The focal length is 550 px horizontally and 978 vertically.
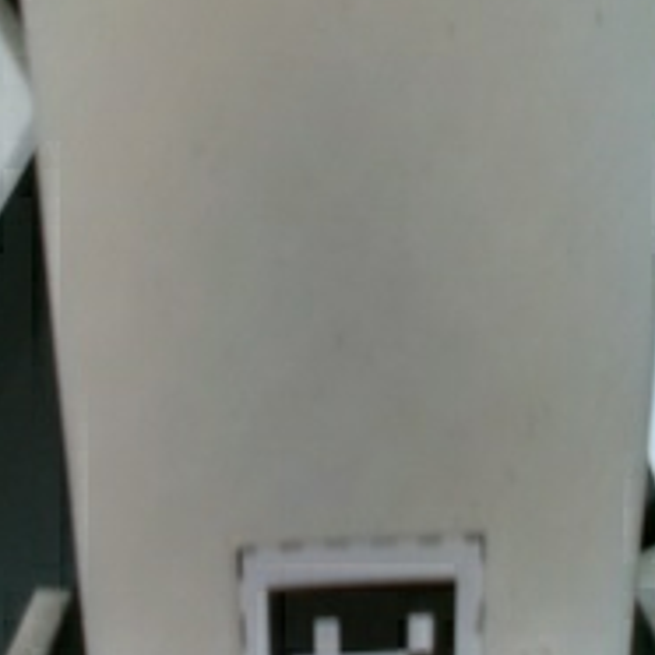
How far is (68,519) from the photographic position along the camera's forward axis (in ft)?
0.419

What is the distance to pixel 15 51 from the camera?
0.105 m

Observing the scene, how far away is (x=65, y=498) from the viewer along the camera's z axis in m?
0.127

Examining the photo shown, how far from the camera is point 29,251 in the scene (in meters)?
0.119

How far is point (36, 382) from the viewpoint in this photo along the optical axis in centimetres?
12.3

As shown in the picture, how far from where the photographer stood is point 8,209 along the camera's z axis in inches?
4.62

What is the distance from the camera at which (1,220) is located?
11.7 cm

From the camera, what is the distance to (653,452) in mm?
135
